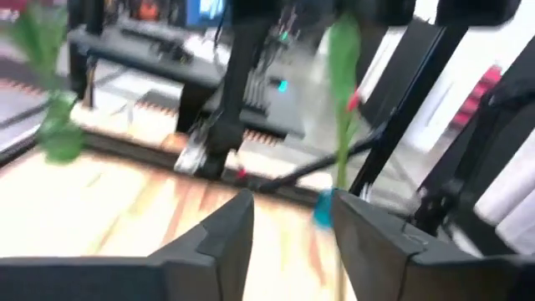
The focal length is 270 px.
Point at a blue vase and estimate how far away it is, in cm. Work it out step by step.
Location: (322, 210)
Edges: (322, 226), (324, 190)
Apparent size = sqrt((324 - 322)**2 + (226 - 190)**2) = 36 px
Actual size ~ 9.0 cm
Depth = focal length * actual size / apparent size = 270 * 9.0 / 36 = 67.5 cm
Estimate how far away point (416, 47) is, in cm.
366.4
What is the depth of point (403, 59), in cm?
390.6
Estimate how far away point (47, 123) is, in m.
0.514
